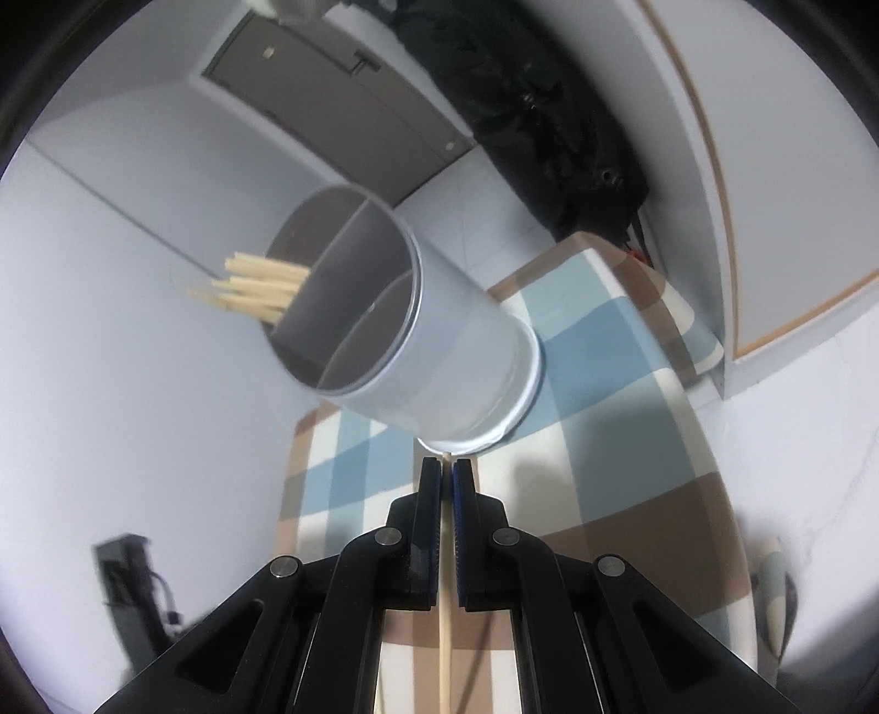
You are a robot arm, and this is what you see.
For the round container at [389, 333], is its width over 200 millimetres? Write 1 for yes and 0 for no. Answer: 0
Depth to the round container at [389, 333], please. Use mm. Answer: ~164 millimetres
